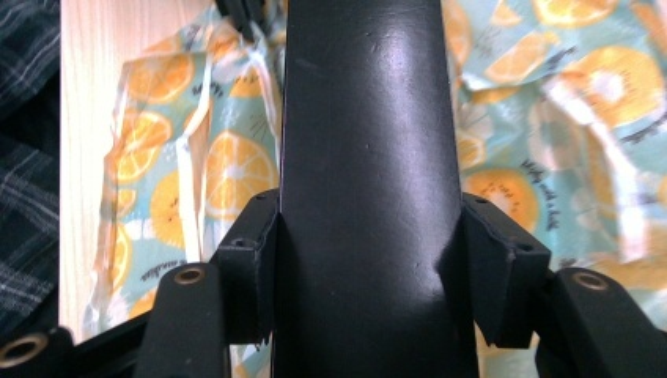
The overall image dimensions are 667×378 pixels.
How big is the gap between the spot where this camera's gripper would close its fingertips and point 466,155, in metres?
0.12

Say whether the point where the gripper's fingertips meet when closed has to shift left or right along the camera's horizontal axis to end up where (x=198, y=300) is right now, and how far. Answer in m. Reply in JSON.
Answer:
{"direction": "left", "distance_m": 0.032}

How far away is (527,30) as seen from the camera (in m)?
0.18

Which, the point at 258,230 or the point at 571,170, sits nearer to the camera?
the point at 258,230

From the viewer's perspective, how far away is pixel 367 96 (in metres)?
0.10

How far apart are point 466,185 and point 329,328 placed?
147 millimetres

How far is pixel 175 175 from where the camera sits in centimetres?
19.7

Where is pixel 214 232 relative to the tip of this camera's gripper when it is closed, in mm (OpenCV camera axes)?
(-61, 10, 38)

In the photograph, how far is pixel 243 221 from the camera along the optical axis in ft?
0.27

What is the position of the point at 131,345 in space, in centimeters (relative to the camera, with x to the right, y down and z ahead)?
(-3.8, 3.0, 6.4)

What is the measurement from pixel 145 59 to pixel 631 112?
0.937 ft

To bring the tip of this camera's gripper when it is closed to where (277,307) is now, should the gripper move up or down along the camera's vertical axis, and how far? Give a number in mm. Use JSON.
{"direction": "down", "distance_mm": 20}

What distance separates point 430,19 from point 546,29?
0.14 m

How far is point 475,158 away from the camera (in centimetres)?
19.9

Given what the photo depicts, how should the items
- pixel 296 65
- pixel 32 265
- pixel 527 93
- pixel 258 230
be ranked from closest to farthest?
pixel 258 230 → pixel 296 65 → pixel 527 93 → pixel 32 265

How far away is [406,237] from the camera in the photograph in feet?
0.28

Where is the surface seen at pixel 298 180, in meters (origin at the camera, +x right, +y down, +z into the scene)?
(-0.009, -0.003, 0.091)

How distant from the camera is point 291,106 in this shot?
97 millimetres

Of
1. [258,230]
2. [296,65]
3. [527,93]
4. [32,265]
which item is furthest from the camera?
[32,265]

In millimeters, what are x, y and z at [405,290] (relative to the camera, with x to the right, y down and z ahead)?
(18, 24, 83)

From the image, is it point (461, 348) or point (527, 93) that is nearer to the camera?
point (461, 348)

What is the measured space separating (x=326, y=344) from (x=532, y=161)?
175mm

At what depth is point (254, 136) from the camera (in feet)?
0.55

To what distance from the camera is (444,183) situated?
91 millimetres

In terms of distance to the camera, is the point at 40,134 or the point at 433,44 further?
the point at 40,134

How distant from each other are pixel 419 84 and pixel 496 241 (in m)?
0.05

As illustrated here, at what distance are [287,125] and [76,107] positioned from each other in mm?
194
